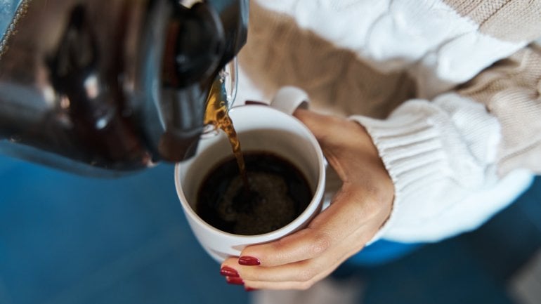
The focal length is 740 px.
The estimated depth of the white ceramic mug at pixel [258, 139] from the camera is 0.46 meters.
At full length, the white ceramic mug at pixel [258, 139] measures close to 0.11 meters.
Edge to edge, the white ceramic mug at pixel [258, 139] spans 0.08 meters.
